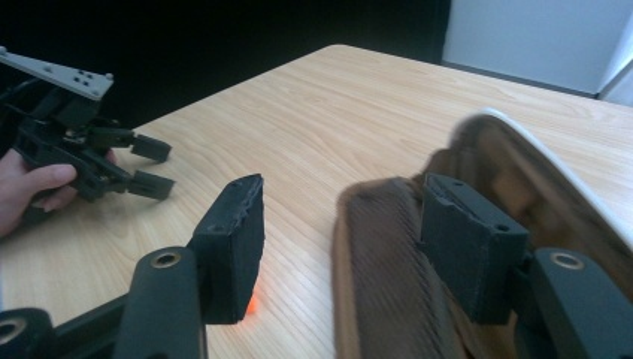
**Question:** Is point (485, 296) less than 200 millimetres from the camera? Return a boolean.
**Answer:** true

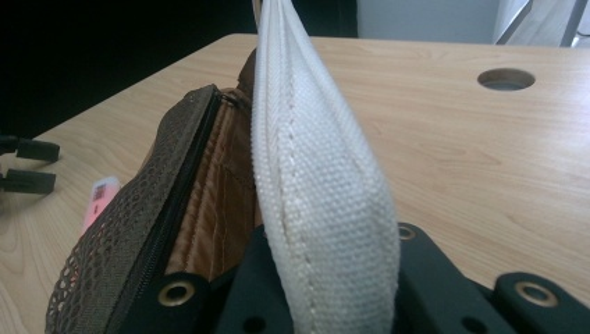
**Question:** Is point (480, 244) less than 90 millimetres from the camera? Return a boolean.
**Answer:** false

